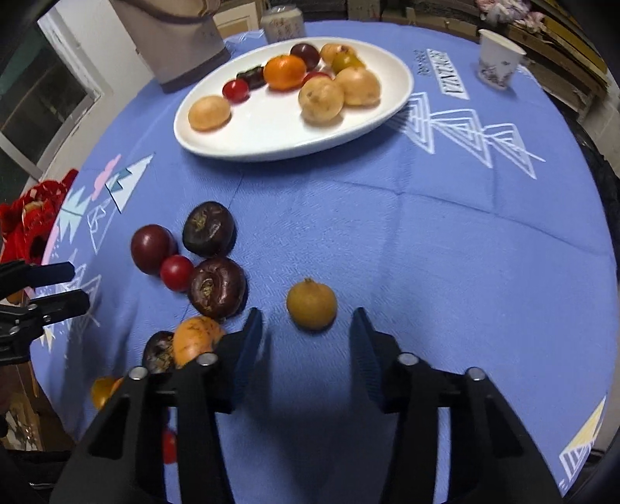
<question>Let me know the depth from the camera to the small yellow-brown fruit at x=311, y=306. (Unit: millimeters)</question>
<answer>approx. 125 millimeters</answer>
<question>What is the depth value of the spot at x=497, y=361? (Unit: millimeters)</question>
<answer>approx. 107 millimeters</answer>
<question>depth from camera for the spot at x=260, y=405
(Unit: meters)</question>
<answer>approx. 0.127 meters</answer>
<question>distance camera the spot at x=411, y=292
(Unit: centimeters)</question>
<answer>approx. 13.7 centimeters</answer>
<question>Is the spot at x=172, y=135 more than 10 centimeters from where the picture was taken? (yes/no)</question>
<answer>yes</answer>
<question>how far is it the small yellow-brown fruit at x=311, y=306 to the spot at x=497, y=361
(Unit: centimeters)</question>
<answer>approx. 13.2 centimeters</answer>
